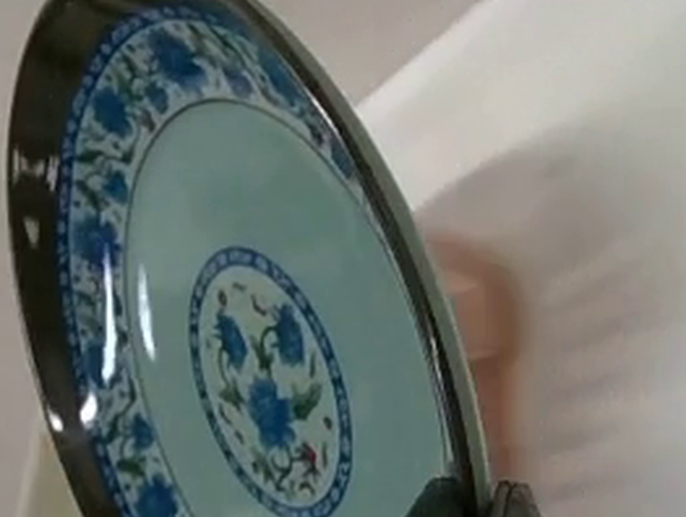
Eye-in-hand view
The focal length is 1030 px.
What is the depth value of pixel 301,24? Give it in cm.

Around 68.9 centimetres

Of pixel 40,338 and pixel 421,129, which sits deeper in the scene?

Pixel 421,129

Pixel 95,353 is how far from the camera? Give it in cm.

Around 22.4 centimetres

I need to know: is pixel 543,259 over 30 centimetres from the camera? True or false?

True

